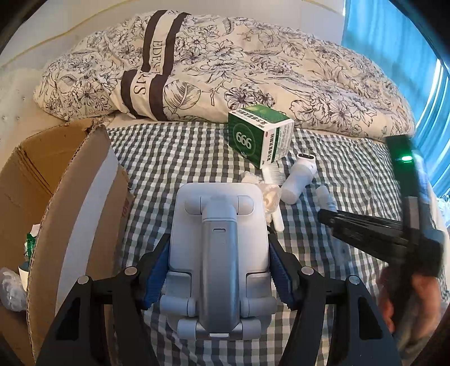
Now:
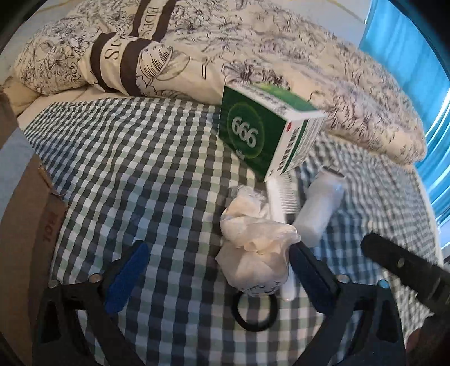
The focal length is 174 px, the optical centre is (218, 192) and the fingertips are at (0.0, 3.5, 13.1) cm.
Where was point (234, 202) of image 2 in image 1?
[243, 181]
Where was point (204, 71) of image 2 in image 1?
[212, 100]
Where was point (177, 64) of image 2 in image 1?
[192, 96]
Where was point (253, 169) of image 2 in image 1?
[253, 162]
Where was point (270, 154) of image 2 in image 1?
[260, 152]
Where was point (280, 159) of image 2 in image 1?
[267, 154]
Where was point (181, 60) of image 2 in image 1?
[194, 93]
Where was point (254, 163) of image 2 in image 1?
[252, 158]
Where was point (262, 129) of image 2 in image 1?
[253, 137]
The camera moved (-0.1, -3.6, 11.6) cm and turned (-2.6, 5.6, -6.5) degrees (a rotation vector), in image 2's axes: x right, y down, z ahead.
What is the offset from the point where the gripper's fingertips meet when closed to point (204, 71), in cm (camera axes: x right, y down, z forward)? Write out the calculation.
In image 1: (212, 100)
Lens distortion: too large to triangulate
Estimated depth ≈ 22.0 cm
Right of the camera ≈ -2.3 cm
Down from the camera ≈ -18.6 cm
Offset = (right, down, depth) - fingertips = (-2.3, -18.6, 22.0) - (0.0, 3.5, 13.1) = (-2.3, -22.1, 8.9) cm
Between the fingers? no
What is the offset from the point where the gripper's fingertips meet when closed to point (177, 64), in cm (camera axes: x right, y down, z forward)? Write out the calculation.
In image 1: (192, 96)
Lens distortion: too large to triangulate
Estimated depth ≈ 21.4 cm
Right of the camera ≈ -6.6 cm
Down from the camera ≈ -20.2 cm
Offset = (right, down, depth) - fingertips = (-6.6, -20.2, 21.4) - (0.0, 3.5, 13.1) = (-6.6, -23.7, 8.3) cm
Between the fingers? no
